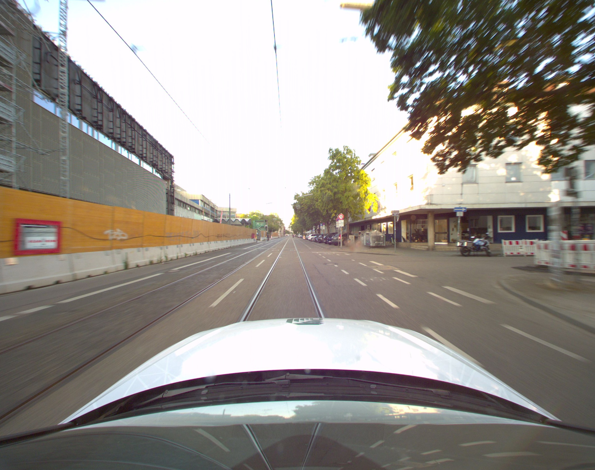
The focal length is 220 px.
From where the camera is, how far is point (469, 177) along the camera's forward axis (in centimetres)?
1753

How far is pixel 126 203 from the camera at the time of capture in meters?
31.7

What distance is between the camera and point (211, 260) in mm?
14487

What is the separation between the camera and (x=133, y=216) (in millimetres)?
11584

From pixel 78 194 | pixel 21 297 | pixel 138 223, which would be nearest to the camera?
pixel 21 297

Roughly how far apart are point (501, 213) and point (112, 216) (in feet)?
83.2

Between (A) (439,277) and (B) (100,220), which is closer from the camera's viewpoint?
(A) (439,277)

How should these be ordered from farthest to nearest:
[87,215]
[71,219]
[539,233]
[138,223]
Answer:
1. [539,233]
2. [138,223]
3. [87,215]
4. [71,219]

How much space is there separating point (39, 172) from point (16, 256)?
19351 millimetres

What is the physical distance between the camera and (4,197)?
6.36m

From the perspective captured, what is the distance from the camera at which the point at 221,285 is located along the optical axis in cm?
681

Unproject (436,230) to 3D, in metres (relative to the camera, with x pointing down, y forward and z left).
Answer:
(-0.27, 20.32, -12.26)

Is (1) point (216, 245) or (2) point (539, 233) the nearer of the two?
(2) point (539, 233)

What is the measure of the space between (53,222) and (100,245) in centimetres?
227

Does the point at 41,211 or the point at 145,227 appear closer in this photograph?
the point at 41,211

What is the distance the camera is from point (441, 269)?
9.29 meters

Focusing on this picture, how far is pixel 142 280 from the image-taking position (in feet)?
26.4

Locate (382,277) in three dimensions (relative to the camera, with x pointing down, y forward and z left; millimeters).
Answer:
(1484, 7581, -2764)

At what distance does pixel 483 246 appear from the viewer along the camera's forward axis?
1439cm

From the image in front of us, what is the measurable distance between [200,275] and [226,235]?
2007 centimetres

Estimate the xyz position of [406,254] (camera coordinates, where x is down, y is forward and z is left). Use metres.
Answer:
(1.49, 16.52, -7.80)

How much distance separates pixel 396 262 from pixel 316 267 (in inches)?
175

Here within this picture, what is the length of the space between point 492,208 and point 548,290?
601 inches
